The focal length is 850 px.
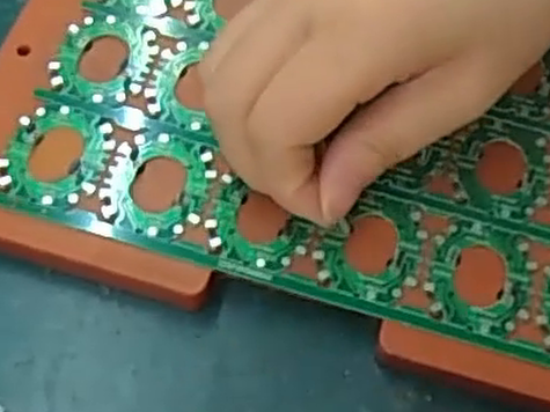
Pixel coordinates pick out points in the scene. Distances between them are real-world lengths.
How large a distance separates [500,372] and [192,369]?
0.296ft

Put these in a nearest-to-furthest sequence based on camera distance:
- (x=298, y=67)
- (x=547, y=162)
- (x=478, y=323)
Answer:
(x=298, y=67) < (x=478, y=323) < (x=547, y=162)

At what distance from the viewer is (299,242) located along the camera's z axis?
260 millimetres

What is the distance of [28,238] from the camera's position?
0.259 m

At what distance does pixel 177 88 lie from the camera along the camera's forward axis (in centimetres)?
28.4

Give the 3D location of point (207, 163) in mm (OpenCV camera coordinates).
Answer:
(-21, -13, 271)

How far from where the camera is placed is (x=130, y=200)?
0.264 meters

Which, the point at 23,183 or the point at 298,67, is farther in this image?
the point at 23,183

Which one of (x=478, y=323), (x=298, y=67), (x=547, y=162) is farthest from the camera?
(x=547, y=162)

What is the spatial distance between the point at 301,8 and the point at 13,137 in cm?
10.6

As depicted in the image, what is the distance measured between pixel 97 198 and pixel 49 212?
0.050ft

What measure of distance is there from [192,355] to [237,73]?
87mm

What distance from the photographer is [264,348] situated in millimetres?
262

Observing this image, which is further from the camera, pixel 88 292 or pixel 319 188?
pixel 88 292

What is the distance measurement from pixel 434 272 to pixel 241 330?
0.202 feet

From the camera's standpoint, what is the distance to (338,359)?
0.858ft

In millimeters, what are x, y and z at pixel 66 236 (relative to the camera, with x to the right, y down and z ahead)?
(-63, 9, 260)

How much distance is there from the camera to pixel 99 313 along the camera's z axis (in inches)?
10.43

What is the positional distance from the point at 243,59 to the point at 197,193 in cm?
5.2

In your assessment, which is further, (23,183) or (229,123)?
(23,183)

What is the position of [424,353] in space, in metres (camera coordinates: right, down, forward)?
(0.043, 0.042, 0.247)

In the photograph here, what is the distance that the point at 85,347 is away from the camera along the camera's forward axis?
261 mm

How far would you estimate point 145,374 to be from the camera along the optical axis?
0.256 meters
